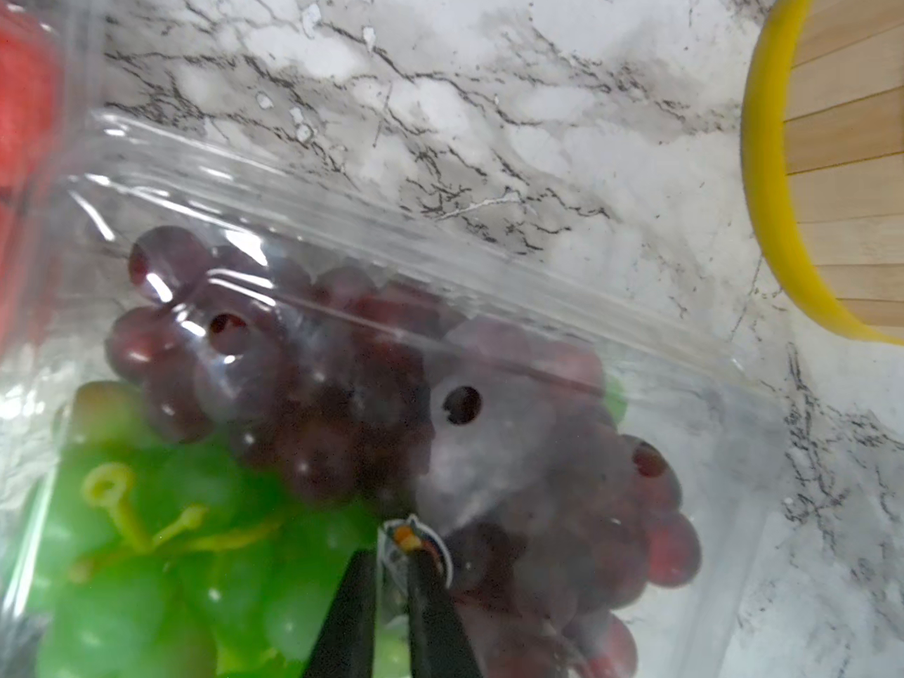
Operator: The bamboo steamer right of the gripper? Write 1 for yes and 0 for no.
Robot: 1
Operator: Left or right: where is the red fruit box seen at column 285, row 383 relative to the jaws?
Robot: left
Operator: Work out whether, in its camera frame, the gripper shifts up or down to point straight at the red fruit box seen at column 285, row 383.
Robot: The gripper should go up.
Operator: Is the gripper going to be short of the bamboo steamer even after moving 0.05 m in the direction it points? Write 1 for yes and 0 for no.
Robot: 1
